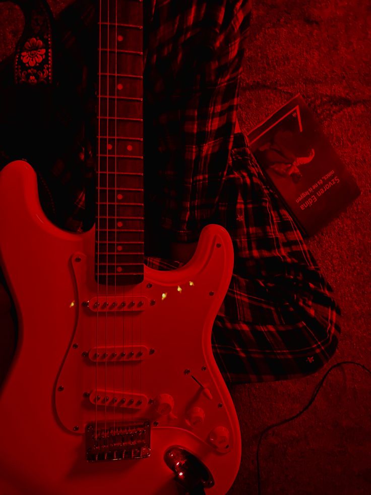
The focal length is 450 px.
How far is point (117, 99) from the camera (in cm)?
50.5
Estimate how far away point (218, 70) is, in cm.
57.9
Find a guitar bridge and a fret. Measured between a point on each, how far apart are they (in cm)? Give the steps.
Guitar bridge: at (117, 441), depth ≈ 50.9 cm
Fret: at (119, 274), depth ≈ 50.9 cm
Difference in the image plane ≈ 18.9 cm
Depth difference = 50.9 − 50.9 = 0.0 cm
Total distance = √(difference in the image plane² + depth difference²) = √(18.9² + 0.0²) = 18.9 cm
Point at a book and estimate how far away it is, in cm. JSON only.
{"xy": [303, 165], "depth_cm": 80.4}
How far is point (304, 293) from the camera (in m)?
0.67
